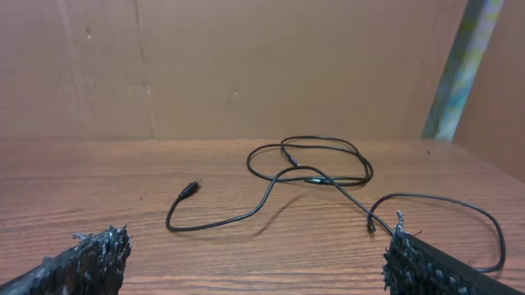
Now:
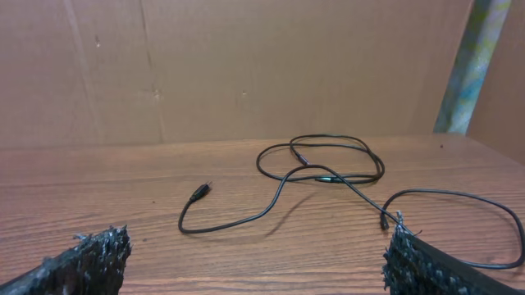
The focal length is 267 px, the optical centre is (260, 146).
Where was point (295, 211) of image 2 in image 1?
[284, 211]
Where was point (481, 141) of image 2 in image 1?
[466, 148]
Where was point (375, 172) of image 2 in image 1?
[364, 175]
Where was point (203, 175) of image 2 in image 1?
[193, 173]
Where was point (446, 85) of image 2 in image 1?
[435, 92]
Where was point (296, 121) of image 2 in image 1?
[288, 122]
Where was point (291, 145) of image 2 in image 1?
[282, 146]
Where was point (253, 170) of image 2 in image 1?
[244, 170]
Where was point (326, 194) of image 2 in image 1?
[315, 195]
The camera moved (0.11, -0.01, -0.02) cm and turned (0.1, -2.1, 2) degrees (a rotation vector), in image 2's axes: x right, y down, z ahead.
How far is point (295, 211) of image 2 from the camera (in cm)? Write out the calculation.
In image 1: (284, 211)
Lens distortion: small
Without the rotation = (284, 211) rotated by (-0.1, 2.1, -2) degrees = (296, 211)
Shift in x = 296 - 295 = 1 px, too small to triangulate
Estimated depth ~ 39.6 cm
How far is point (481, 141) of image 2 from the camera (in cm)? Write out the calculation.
In image 1: (466, 148)
Lens distortion: small
Without the rotation = (466, 148) rotated by (-0.1, 2.1, -2) degrees = (482, 141)
Shift in x = 482 - 481 = 1 px, too small to triangulate
Estimated depth ~ 61.6 cm
